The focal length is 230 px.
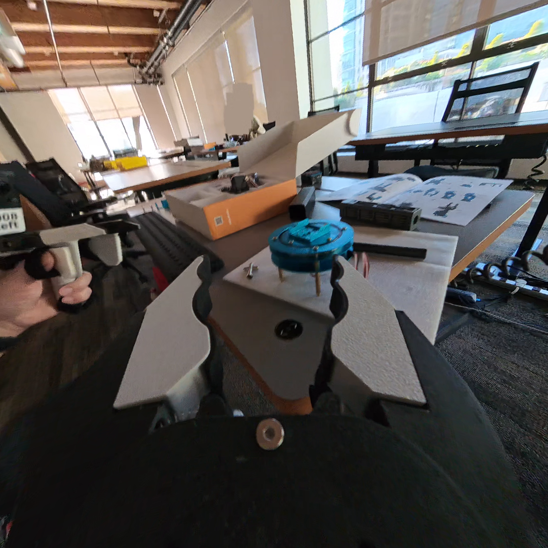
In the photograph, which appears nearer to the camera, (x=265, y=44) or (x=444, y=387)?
(x=444, y=387)

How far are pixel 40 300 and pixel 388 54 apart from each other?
422.8 cm

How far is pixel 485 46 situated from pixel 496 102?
1654 mm

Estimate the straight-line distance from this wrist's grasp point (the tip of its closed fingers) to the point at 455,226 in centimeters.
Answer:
47.4

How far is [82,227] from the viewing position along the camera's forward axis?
249 mm

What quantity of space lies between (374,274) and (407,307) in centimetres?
7.7

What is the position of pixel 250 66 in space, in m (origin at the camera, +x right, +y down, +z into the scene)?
(-0.478, -4.205, 4.662)

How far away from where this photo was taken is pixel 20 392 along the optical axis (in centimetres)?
114.3

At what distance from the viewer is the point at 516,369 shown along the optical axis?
34.81 inches

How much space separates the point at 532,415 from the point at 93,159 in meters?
4.599

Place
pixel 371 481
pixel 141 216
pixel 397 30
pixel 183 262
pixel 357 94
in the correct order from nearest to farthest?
1. pixel 371 481
2. pixel 183 262
3. pixel 141 216
4. pixel 397 30
5. pixel 357 94

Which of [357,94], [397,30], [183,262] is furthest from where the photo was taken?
[357,94]

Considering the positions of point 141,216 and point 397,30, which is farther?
point 397,30

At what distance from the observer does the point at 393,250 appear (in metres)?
0.384

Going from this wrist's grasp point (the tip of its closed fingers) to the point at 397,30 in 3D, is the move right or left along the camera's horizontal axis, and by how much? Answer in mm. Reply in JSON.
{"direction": "right", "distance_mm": 1520}

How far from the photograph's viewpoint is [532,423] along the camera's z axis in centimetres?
73.8

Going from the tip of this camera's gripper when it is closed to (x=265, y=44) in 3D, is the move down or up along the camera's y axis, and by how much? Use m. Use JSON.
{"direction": "up", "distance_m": 3.989}

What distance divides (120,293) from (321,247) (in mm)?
1980

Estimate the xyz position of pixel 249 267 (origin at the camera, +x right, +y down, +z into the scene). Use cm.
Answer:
(-4.4, -1.2, 41.2)

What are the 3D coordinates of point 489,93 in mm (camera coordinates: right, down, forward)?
(1448, -1211, 1542)

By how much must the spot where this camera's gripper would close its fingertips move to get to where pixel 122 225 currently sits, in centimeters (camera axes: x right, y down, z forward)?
(-19.2, -4.9, 14.0)

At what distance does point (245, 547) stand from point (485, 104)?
2.424 meters

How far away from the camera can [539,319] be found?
105.0 cm

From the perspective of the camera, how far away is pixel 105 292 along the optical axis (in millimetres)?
1874

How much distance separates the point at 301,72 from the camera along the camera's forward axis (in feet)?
12.772

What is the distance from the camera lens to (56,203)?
5.641 ft

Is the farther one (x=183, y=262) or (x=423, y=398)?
(x=183, y=262)
